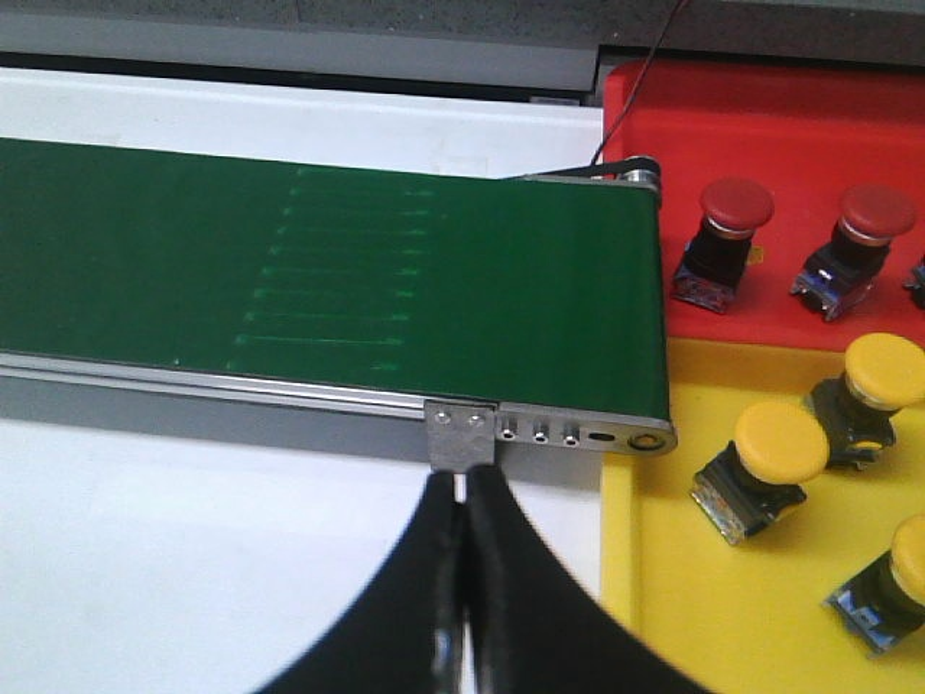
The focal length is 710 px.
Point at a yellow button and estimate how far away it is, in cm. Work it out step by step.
Position in the image: (782, 444)
Opposite edges: (734, 442), (827, 442)
Size in pixels = 827 - 734 = 93 px
Real size ~ 3.7 cm
Depth = focal length * real size / size in pixels = 710 * 3.7 / 93 = 28.2 cm
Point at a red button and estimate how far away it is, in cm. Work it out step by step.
Position in the image: (737, 203)
Opposite edges: (702, 191), (772, 215)
Size in pixels = sqrt((772 - 702)**2 + (215 - 191)**2) = 74 px
Real size ~ 3.7 cm
Depth = focal length * real size / size in pixels = 710 * 3.7 / 74 = 35.5 cm
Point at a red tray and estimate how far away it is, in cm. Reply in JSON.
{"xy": [811, 133], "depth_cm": 52.4}
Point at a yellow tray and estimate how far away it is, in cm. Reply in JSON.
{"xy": [737, 615], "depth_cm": 32.5}
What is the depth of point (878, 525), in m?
0.349
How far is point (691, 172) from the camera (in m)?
0.505
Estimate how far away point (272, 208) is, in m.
0.396
